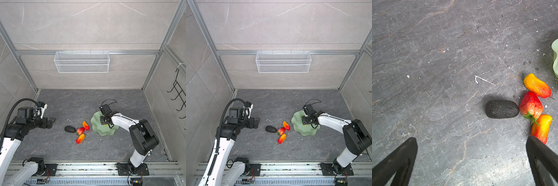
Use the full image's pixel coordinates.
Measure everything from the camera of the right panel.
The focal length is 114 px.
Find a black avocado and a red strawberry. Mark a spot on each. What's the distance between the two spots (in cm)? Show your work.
Black avocado: pixel (501, 109), depth: about 30.8 cm
Red strawberry: pixel (531, 104), depth: about 31.0 cm
Difference across the image: about 8.2 cm
Depth difference = 31.0 - 30.8 = 0.2 cm
Total distance = sqrt(difference across the image^2 + depth difference^2) = sqrt(8.2^2 + 0.2^2) = 8.2 cm
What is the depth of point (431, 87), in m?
0.339
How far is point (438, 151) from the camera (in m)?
0.294
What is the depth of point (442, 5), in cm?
43.1
